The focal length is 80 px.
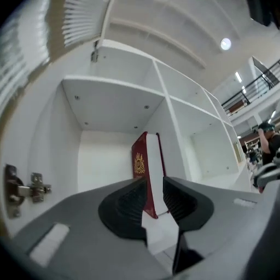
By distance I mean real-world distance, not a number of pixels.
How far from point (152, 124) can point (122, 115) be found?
0.356 ft

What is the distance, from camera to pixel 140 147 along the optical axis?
0.818 ft

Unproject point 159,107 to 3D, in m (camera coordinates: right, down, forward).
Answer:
(0.059, -0.099, 0.234)

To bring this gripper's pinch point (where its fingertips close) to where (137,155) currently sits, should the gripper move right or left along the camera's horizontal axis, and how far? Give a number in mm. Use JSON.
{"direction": "left", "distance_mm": 34}

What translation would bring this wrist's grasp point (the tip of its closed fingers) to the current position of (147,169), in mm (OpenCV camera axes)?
(-8, 20, 83)

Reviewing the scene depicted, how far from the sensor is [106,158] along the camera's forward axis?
0.326m

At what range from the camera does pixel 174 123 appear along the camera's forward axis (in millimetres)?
176

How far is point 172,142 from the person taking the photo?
179mm

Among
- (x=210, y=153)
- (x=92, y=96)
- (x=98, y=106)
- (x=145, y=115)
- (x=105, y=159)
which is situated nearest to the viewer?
(x=92, y=96)

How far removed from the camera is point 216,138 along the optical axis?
1.170 ft

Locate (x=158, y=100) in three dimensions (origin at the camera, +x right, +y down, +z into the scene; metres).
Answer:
(0.051, -0.114, 0.222)

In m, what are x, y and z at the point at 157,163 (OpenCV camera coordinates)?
(0.042, 0.060, 0.198)

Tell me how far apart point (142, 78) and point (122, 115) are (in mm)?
323

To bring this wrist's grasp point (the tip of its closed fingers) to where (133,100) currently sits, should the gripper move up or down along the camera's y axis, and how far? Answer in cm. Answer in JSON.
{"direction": "up", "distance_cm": 16.2}

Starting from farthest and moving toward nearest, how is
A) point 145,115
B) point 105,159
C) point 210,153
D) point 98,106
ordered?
point 210,153 > point 105,159 > point 145,115 > point 98,106

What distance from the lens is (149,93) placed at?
0.200m

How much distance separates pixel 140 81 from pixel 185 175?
1.749ft

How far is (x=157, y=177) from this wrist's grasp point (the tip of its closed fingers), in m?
0.085

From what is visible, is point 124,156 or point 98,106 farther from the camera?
point 124,156

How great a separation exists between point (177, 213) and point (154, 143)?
0.172 meters

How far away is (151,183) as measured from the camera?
17.4 centimetres

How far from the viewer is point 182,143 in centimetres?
16.0

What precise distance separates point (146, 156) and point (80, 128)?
0.968 ft

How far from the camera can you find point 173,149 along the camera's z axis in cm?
17.1

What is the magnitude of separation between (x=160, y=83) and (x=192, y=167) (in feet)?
1.590

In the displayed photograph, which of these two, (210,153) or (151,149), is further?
(210,153)

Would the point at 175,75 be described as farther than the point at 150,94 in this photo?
Yes
